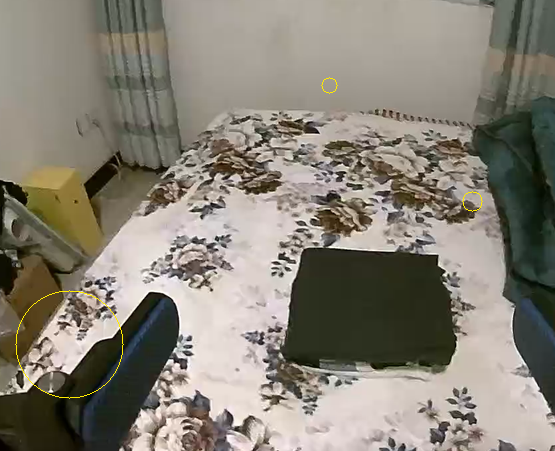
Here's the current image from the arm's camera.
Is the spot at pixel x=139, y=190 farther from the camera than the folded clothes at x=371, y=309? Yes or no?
yes
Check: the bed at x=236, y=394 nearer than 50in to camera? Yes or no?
yes
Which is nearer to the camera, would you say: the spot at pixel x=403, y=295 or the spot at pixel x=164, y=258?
the spot at pixel x=403, y=295
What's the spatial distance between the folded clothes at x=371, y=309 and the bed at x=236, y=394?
13.4in
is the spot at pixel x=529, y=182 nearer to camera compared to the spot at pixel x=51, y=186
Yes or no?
yes
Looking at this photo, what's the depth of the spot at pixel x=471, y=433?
27.3in
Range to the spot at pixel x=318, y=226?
47.7in
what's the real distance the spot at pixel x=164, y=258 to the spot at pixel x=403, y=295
26.3in
